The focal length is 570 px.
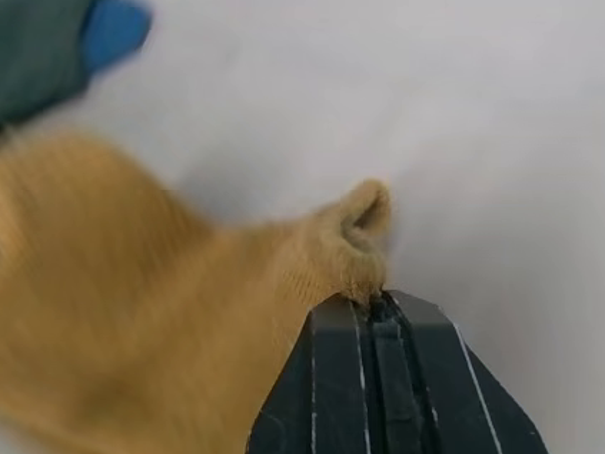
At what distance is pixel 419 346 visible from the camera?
7.0cm

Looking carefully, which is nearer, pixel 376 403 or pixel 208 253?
pixel 376 403

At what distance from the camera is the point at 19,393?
126 mm

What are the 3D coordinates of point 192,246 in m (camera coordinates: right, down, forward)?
(-0.029, 0.005, 0.148)

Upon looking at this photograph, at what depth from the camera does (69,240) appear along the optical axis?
5.23 inches

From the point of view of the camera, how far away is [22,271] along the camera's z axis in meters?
0.128

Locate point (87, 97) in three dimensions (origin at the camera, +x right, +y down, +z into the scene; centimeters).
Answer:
(-10.9, -6.6, 29.0)

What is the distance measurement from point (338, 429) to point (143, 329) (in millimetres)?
89

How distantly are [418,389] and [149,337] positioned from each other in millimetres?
88

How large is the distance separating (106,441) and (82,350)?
2.2cm

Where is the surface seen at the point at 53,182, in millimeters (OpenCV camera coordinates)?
(-60, -11, 136)

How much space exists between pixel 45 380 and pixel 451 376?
0.101 metres

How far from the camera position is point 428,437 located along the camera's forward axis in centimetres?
5.9

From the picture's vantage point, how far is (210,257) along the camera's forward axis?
5.78 inches

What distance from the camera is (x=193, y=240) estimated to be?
0.490 feet

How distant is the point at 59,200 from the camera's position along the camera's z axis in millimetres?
135

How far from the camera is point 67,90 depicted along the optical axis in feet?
0.942

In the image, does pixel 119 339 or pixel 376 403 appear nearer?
pixel 376 403

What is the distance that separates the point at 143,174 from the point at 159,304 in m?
0.034
